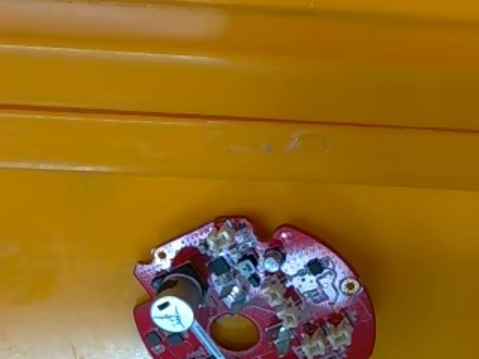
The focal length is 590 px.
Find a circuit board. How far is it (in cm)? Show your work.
Location: (306, 308)
Endpoints: (140, 334), (366, 297)
Apparent size = sqrt((366 - 140)^2 + (334 - 297)^2) = 229 px
Real size ≈ 8.9 cm
Distance from the camera = focal length * real size / apparent size = 590 * 8.9 / 229 = 22.9 cm
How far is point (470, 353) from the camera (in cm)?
24.3
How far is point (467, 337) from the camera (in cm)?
23.9
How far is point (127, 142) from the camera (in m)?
0.141
